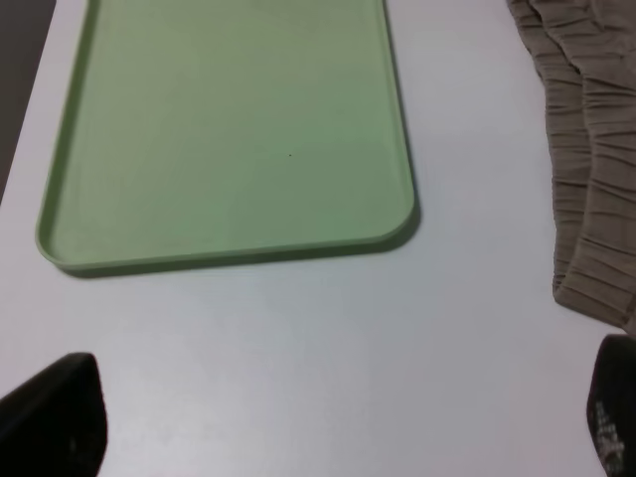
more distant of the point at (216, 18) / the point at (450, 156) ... point at (216, 18)
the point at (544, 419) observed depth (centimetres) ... 32.7
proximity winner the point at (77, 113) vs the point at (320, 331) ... point at (320, 331)
